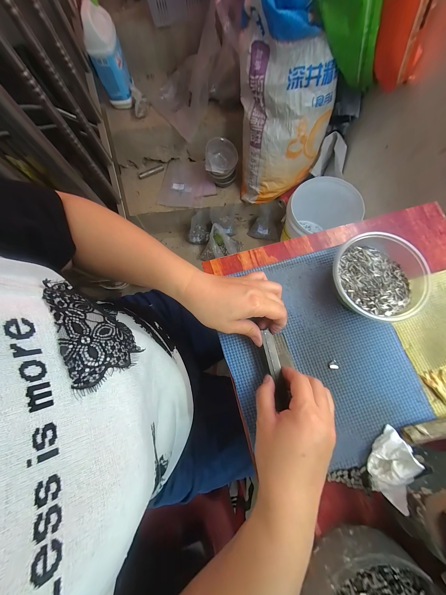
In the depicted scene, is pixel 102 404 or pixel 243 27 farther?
pixel 243 27

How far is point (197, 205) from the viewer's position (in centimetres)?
94.9

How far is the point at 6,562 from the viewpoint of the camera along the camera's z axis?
4.23 inches

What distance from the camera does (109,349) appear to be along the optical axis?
0.586 ft

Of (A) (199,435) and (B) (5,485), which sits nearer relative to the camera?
(B) (5,485)

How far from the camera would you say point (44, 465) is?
132 mm

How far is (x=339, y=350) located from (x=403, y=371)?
0.09 m

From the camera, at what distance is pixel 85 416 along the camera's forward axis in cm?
15.4

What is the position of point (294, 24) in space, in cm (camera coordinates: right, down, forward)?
(17.9, -68.7, 51.0)

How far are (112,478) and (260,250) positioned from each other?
0.993 ft

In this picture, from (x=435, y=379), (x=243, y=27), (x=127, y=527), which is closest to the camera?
(x=127, y=527)

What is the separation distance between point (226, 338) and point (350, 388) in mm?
175

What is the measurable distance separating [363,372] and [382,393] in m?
0.03

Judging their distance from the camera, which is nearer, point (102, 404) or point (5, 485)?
point (5, 485)

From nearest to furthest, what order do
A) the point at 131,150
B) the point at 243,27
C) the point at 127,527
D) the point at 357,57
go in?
the point at 127,527, the point at 357,57, the point at 243,27, the point at 131,150

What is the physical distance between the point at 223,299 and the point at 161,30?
1.14 metres

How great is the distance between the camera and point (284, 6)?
0.47 meters

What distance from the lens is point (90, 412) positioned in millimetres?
157

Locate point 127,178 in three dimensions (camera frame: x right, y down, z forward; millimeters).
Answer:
(-465, -580, 989)

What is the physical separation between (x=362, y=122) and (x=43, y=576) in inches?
46.32

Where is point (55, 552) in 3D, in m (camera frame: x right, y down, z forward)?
(-0.096, 0.147, 0.117)

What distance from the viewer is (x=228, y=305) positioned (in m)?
0.22

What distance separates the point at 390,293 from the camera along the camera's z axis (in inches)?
10.13
